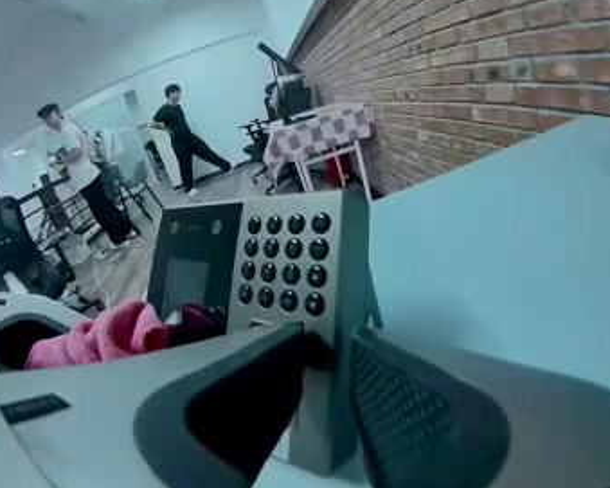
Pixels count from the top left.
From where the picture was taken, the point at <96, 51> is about 10.2 feet away.
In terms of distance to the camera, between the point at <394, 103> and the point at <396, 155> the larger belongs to the point at <396, 155>.
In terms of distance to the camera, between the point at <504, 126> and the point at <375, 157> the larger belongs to the point at <375, 157>.
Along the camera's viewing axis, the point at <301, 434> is 0.4 feet out.
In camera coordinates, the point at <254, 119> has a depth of 12.8 feet.
